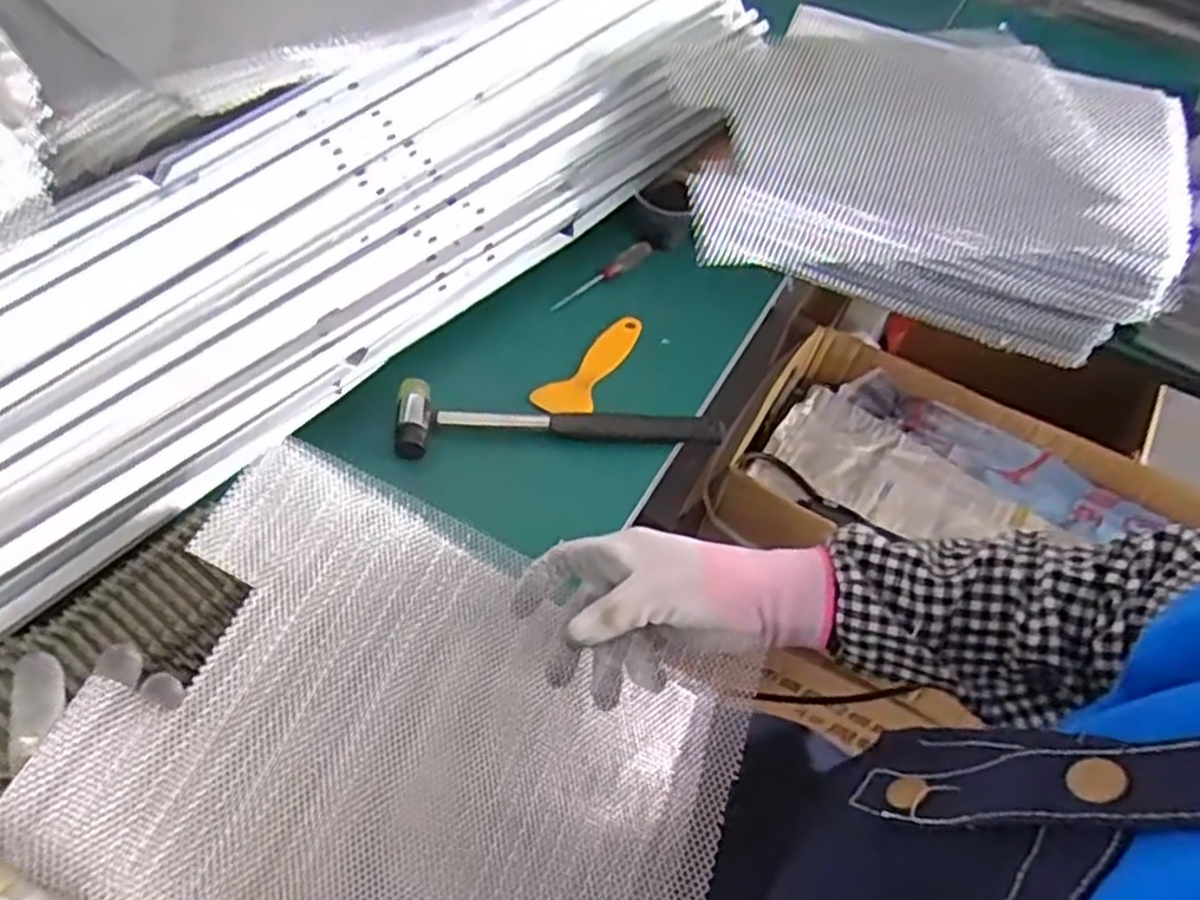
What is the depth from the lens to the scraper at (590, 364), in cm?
64.9
